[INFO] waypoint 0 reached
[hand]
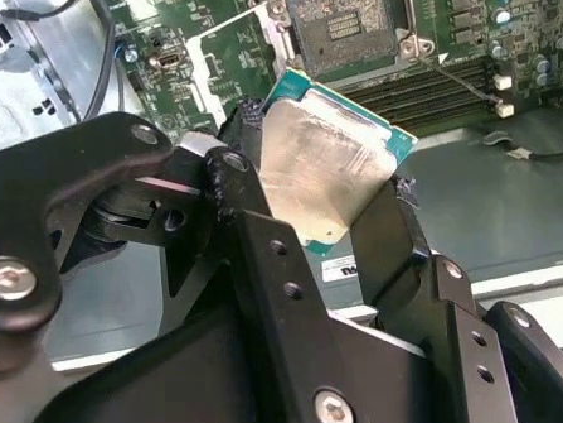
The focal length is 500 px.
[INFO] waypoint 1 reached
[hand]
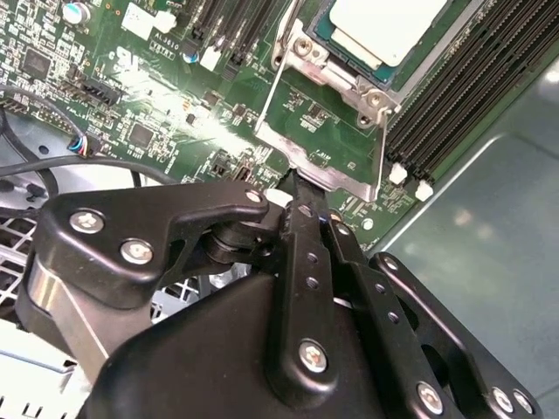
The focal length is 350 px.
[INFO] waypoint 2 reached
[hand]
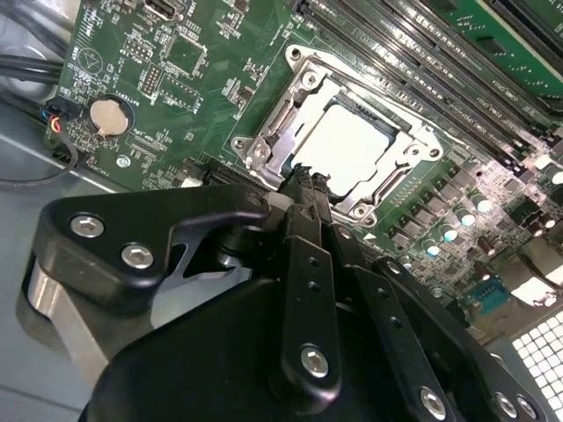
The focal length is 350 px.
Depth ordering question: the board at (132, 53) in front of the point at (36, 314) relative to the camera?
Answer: No.
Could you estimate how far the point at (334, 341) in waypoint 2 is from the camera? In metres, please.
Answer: About 0.07 m.
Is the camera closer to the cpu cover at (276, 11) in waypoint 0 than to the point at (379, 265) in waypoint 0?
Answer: No.
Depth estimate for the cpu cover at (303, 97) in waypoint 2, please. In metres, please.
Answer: About 0.18 m.
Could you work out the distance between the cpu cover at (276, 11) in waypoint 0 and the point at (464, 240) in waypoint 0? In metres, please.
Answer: About 0.17 m.
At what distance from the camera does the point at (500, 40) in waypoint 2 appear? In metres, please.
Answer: About 0.14 m.
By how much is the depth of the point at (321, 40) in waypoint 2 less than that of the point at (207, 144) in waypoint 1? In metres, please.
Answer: 0.03 m.
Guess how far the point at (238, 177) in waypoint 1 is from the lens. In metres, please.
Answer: About 0.20 m.
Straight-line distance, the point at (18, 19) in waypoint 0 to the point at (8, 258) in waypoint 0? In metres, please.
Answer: About 0.31 m.
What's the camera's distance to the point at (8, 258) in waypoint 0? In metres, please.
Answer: About 0.06 m.
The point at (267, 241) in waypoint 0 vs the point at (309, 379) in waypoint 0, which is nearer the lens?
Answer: The point at (309, 379) in waypoint 0.
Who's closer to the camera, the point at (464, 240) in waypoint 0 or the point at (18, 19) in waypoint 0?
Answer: The point at (464, 240) in waypoint 0.
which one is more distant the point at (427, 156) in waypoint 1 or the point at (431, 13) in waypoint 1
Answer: The point at (427, 156) in waypoint 1.
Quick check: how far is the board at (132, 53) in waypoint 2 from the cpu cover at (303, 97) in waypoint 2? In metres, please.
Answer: About 0.09 m.
